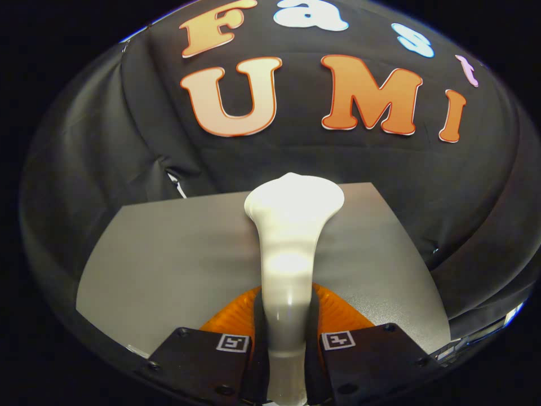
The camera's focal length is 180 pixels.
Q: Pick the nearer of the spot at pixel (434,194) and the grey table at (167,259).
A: the grey table at (167,259)
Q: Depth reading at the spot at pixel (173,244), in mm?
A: 211mm
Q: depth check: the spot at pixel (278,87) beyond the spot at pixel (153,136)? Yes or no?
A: no
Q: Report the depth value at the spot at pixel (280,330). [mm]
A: 82mm
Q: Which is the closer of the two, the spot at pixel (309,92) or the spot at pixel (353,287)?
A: the spot at pixel (353,287)
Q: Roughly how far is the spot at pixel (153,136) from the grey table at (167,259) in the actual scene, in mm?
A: 695mm
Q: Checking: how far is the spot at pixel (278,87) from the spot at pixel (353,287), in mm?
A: 608mm
